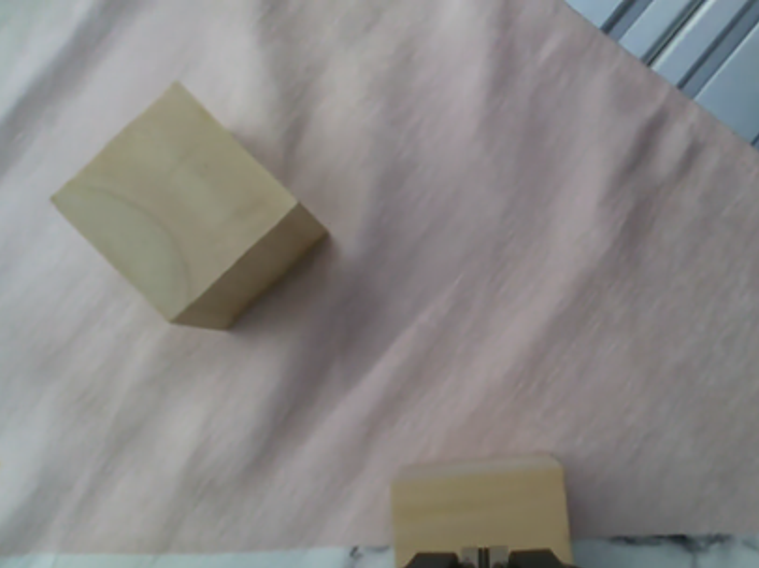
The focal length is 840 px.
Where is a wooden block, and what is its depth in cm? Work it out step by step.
Position in the image: (187, 215)
Edge pixels: (112, 140), (263, 291)
Span in pixels = sqrt((263 - 112)**2 + (291 - 140)**2) = 214 px
True span ~ 7.5 cm
Depth = focal length * true span / span in pixels = 840 * 7.5 / 214 = 29.4 cm
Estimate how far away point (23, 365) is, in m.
0.34
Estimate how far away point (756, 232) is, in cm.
35.5
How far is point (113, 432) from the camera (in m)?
0.34
